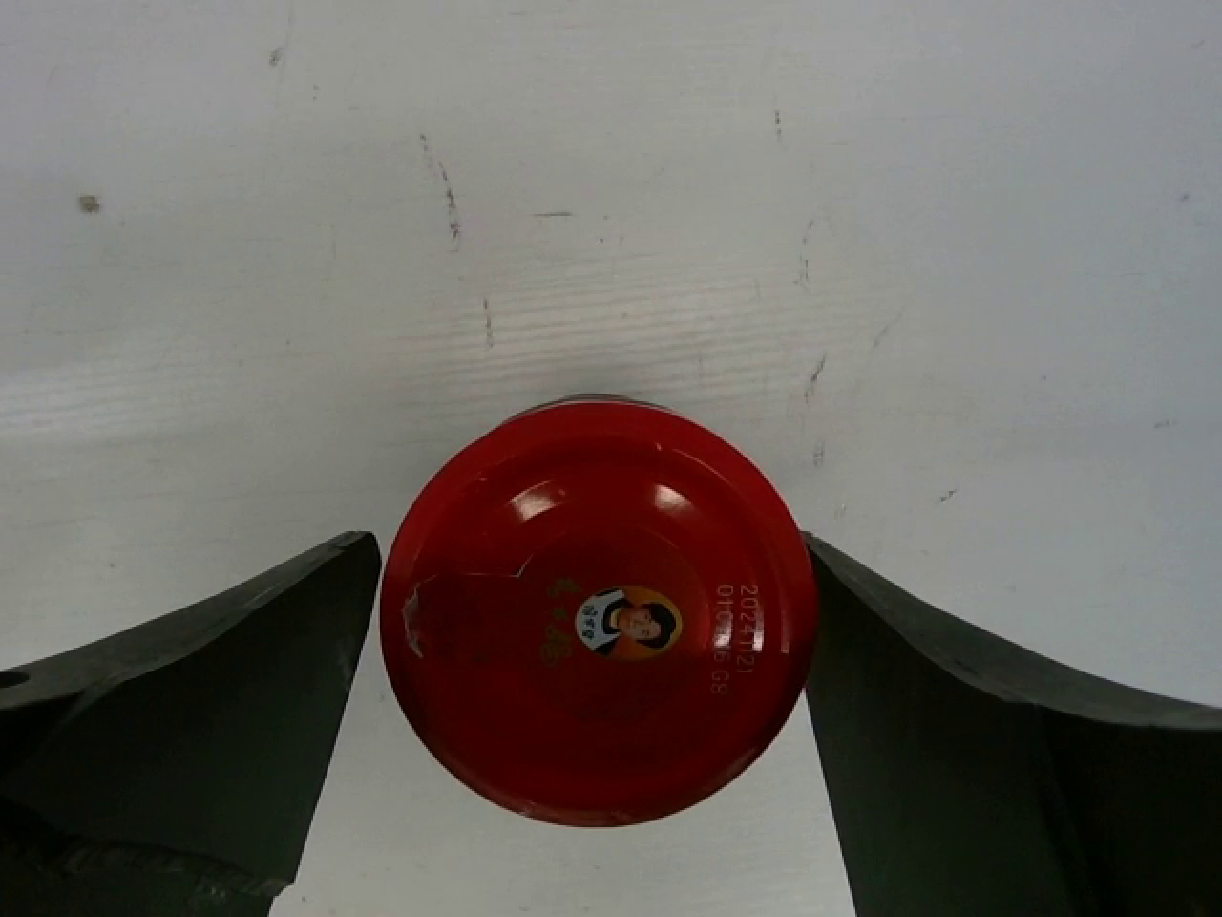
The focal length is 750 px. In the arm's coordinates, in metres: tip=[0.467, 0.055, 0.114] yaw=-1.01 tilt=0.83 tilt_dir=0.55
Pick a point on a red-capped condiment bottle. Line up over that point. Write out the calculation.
Red-capped condiment bottle: pixel (596, 614)
Going straight down, the gripper lands at: (580, 553)
Offset right in the image ≈ 0.003 m
Offset up in the image ≈ -0.002 m
Image right, in the arm's axes = (cos(yaw), sin(yaw)) = (cos(-1.01), sin(-1.01)) = (0.532, -0.847)
Image up, in the arm's axes = (-sin(yaw), cos(yaw)) = (0.847, 0.532)
Move = offset right · image right + offset up · image up = 0.003 · (0.532, -0.847) + (-0.002) · (0.847, 0.532) = (0.000, -0.004) m
Goal = tip + move = (0.467, 0.055) + (0.000, -0.004) = (0.467, 0.051) m
Distance to move = √(0.000² + (-0.004)²) = 0.004 m
Already lined up (within 0.02 m)? 0.004 < 0.02, so yes
